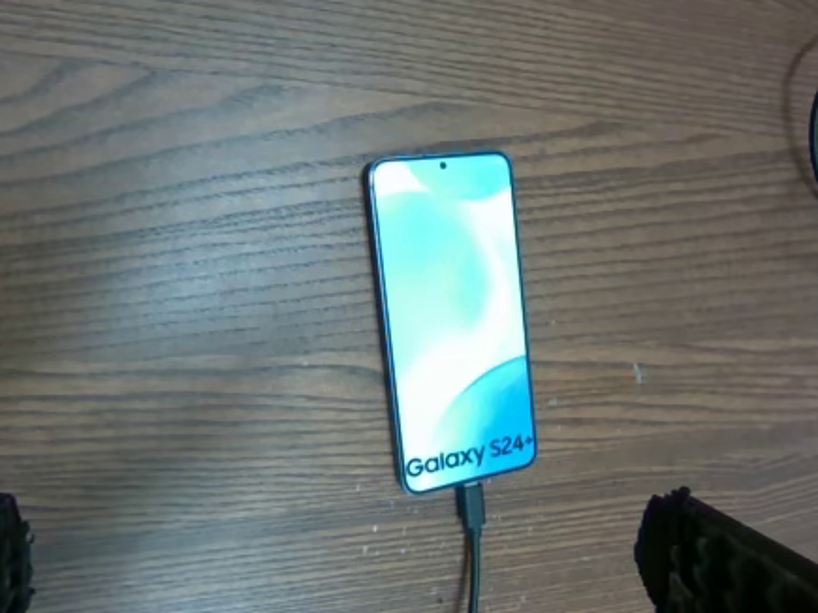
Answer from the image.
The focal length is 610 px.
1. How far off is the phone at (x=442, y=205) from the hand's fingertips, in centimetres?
Close to 21.2 cm.
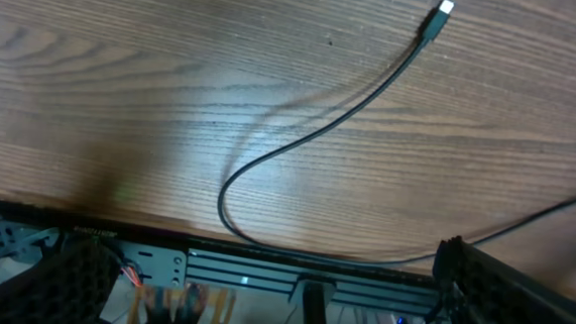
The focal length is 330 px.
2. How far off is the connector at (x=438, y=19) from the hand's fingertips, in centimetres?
Close to 22.1 cm.
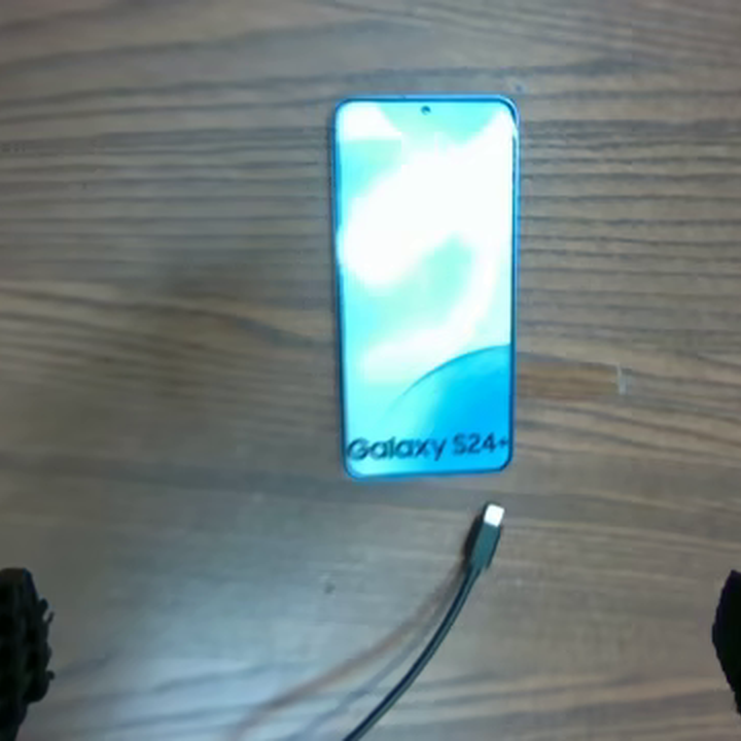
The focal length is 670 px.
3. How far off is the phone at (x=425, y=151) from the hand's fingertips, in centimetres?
Close to 21.2 cm.
